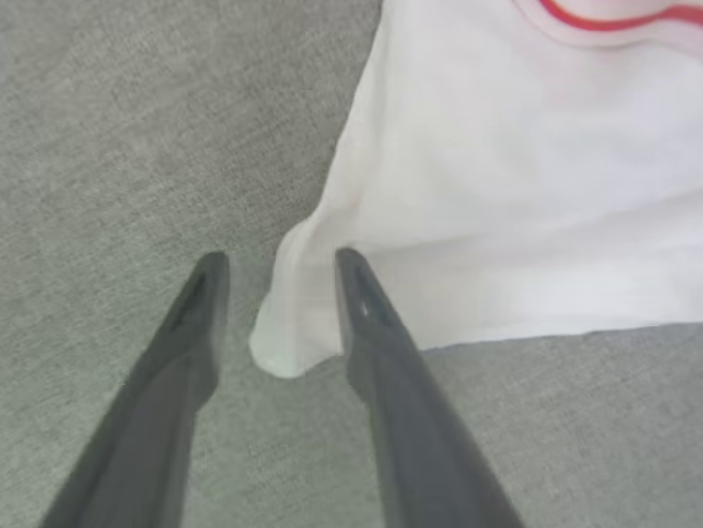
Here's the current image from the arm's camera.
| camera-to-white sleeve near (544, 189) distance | 11.8 centimeters |
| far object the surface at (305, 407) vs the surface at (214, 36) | the surface at (305, 407) |
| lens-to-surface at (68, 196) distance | 11.5 centimeters |
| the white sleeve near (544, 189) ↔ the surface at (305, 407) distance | 8.8 centimeters |
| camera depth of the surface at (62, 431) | 12.9 centimeters |
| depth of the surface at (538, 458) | 14.5 centimeters |
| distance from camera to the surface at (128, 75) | 11.1 centimeters |
